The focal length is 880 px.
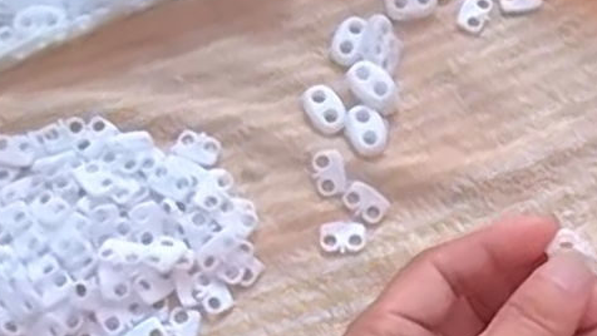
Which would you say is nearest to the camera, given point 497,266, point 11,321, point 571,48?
point 497,266

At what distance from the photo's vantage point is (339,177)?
360mm

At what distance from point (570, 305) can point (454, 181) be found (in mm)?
92

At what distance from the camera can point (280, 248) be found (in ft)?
1.159

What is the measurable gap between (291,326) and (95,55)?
0.479 ft

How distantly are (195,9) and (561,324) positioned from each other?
21.2cm

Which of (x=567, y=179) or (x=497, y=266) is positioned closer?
(x=497, y=266)

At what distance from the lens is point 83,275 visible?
345mm

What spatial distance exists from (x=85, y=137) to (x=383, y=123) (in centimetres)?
12.4

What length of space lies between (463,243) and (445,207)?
0.206 ft

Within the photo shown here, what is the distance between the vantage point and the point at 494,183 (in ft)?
1.175

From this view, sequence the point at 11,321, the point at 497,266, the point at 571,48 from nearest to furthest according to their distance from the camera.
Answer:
the point at 497,266, the point at 11,321, the point at 571,48

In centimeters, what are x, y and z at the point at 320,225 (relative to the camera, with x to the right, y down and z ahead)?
(0.9, 2.3, 35.6)

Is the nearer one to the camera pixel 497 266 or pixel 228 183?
pixel 497 266

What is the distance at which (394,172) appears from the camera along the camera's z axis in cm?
36.1

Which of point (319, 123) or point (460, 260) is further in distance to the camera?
point (319, 123)

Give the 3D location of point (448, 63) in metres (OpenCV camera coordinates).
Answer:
(0.065, -0.045, 0.378)

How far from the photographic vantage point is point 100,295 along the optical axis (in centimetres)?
34.2

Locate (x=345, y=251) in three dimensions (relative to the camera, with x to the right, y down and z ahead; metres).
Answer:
(0.019, 0.033, 0.350)

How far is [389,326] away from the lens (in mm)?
289

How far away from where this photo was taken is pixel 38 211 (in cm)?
35.7

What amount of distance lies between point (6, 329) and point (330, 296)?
124 mm

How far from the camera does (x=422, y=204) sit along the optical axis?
35.7 centimetres
